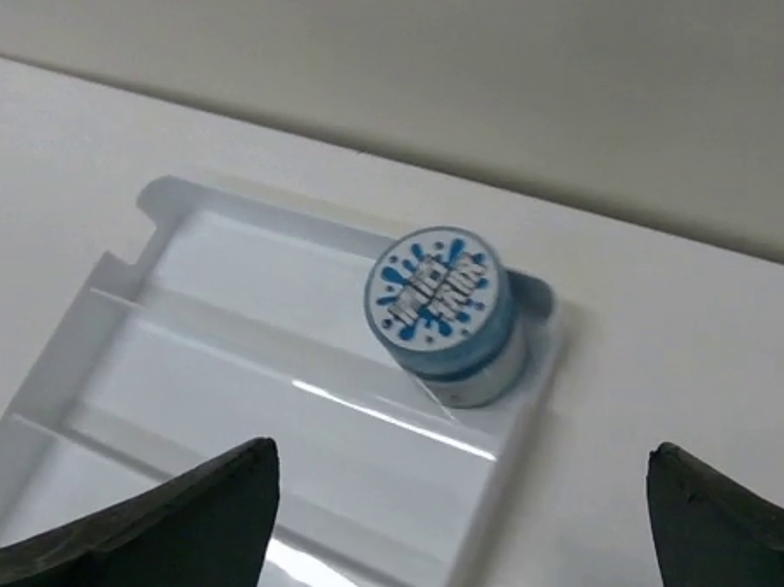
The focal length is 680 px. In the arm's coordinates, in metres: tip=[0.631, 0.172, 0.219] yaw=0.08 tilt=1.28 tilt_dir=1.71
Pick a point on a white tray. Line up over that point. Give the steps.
White tray: pixel (192, 349)
Where the gripper would land: (549, 564)
Gap right in the image: about -0.203 m
Gap up in the image: about 0.124 m
Image right, in the arm's axes = (cos(yaw), sin(yaw)) = (cos(0.08), sin(0.08)) = (0.997, 0.080)
Image up, in the arm's axes = (-sin(yaw), cos(yaw)) = (-0.080, 0.997)
Move = gap right * image right + gap up * image up = -0.203 * (0.997, 0.080) + 0.124 * (-0.080, 0.997) = (-0.212, 0.107) m
New position = tip + move = (0.631, 0.172) + (-0.212, 0.107) = (0.419, 0.279) m
Length of the move = sqrt((-0.212)^2 + 0.107^2) = 0.237 m
Already lined up (within 0.02 m)? 0.237 >= 0.02, so no
